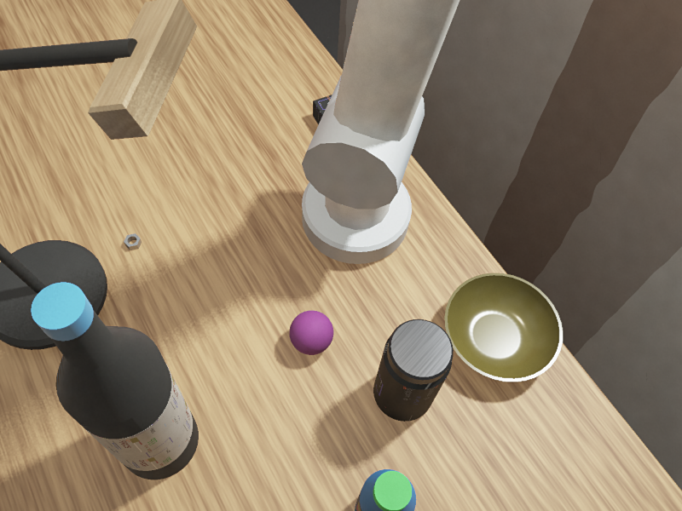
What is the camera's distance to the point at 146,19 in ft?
1.23

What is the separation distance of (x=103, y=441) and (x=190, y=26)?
314 millimetres

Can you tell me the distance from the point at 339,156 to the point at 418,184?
228 mm

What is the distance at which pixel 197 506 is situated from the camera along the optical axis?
60.3 centimetres

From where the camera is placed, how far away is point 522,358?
2.256ft

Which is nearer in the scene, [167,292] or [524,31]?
[167,292]

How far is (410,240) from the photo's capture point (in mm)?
763

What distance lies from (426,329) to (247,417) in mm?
210

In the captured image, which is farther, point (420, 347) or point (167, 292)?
point (167, 292)

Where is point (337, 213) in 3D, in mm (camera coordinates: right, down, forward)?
(-4, -47, 713)

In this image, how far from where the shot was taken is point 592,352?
1261 mm

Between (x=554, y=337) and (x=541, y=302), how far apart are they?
0.04 meters

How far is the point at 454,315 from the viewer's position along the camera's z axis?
0.70 metres

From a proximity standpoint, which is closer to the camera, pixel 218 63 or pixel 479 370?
pixel 479 370

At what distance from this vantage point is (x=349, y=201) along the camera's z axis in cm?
65.4

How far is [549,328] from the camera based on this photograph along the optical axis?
690 millimetres

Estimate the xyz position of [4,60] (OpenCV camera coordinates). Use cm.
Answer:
(-19.8, -11.5, 38.2)

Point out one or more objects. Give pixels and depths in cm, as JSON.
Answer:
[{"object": "bowl", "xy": [503, 327], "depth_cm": 70.7}, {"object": "ball", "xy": [311, 332], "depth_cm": 64.9}, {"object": "nut", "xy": [130, 238], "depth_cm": 74.0}, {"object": "jar", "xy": [413, 369], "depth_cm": 55.1}]
